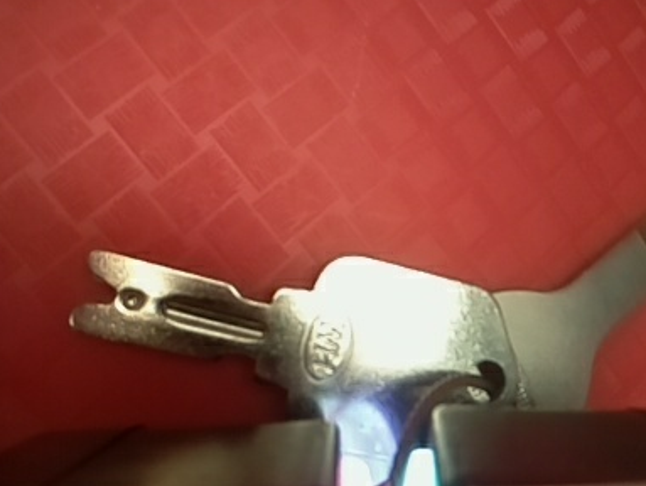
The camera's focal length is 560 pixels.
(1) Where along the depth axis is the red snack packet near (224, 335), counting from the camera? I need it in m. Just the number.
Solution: Red snack packet not found.
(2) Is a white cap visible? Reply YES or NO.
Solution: NO.
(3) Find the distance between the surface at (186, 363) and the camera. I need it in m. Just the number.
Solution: 0.074
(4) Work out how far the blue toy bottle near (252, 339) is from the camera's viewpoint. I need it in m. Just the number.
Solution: Not found.
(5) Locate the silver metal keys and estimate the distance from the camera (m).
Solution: (378, 326), 0.078 m
